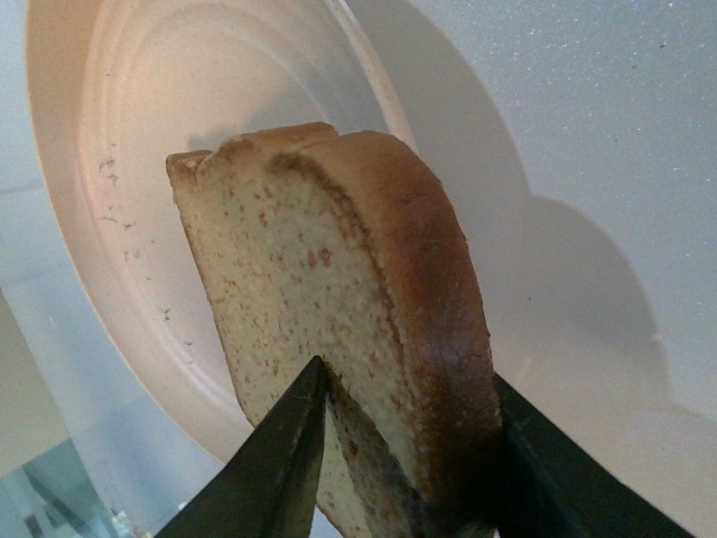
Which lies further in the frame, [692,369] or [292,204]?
[692,369]

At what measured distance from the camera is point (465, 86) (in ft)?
0.391

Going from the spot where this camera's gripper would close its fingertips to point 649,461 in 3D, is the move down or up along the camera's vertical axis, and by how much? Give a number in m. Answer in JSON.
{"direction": "down", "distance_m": 0.029}

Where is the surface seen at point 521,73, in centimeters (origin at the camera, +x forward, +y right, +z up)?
(11.0, 4.0, 5.0)

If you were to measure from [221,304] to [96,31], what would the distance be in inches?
4.96

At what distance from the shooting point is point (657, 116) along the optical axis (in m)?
0.096

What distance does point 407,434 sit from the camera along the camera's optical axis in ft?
0.244

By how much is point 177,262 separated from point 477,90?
0.168m

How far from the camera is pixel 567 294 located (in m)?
0.120

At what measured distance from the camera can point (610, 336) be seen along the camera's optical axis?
0.384 feet

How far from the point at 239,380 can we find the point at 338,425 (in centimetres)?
8.6

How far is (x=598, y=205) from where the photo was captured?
0.358 feet

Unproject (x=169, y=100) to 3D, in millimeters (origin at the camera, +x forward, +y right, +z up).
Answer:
(182, -77, 71)

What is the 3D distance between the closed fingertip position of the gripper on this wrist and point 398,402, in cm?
2.7

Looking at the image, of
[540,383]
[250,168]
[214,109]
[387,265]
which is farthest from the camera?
[214,109]

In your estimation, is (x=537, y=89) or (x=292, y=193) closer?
(x=292, y=193)

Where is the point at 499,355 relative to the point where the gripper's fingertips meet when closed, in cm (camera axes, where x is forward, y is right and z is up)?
(3.9, 3.6, -0.3)

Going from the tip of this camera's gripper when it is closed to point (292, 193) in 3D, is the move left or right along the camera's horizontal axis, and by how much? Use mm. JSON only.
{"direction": "left", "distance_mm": 20}

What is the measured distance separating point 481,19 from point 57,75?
0.180 m

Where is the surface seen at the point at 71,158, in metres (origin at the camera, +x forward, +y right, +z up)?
(0.216, -0.141, 0.057)

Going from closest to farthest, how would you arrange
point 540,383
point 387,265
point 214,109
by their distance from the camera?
1. point 387,265
2. point 540,383
3. point 214,109

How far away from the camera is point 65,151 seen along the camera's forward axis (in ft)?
0.701

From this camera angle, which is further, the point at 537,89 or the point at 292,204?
the point at 537,89

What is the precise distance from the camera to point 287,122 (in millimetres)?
147

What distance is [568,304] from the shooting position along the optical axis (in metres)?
0.121

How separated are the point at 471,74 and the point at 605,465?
11.7 cm

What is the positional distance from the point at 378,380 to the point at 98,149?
0.207 m
